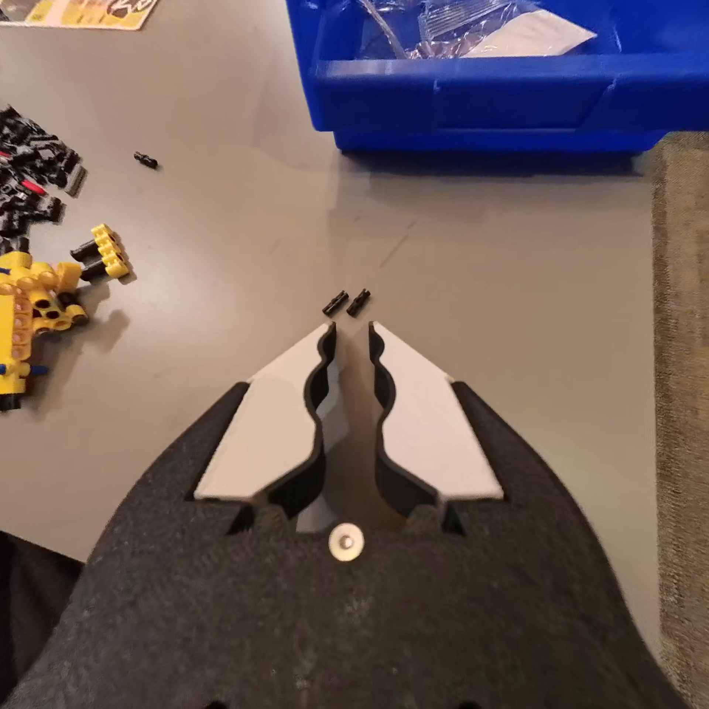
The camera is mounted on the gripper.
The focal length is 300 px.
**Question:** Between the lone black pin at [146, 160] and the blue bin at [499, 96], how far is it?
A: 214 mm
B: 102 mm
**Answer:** A

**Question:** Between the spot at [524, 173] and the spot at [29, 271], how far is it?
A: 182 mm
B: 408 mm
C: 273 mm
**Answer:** C

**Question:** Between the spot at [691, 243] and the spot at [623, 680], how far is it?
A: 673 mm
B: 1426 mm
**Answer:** B

